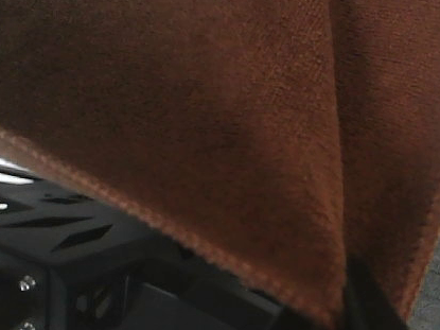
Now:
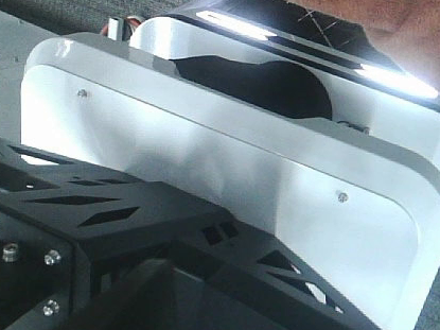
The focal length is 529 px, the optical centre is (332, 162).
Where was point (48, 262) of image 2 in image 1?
[23, 288]
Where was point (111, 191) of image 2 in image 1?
[84, 209]
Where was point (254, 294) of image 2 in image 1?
[228, 309]
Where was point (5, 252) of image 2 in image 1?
out of view
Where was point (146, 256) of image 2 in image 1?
[121, 275]
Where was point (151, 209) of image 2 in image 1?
[124, 226]
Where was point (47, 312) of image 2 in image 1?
out of view
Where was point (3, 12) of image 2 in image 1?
out of view
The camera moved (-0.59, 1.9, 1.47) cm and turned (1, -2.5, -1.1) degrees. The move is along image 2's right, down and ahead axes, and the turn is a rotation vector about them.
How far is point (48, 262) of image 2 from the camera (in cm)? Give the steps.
In image 1: (23, 288)
Lens distortion: too large to triangulate
Depth ≈ 30.9 cm
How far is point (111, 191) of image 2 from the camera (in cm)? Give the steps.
In image 1: (84, 209)
Lens distortion: small
Without the rotation = (84, 209) rotated by (-1, 2.5, 1.1) degrees = (110, 213)
Disparity in y = 213 − 191 = 22 px
Pixels from centre = 213 − 162 = 51 px
Depth = (focal length × move down − pixels from centre × move ahead) / disparity = (529 × 1.9 − 51 × 1.47) / 22 = (1005.1 − 74.97) / 22 = 930.13 / 22 = 42.3 cm
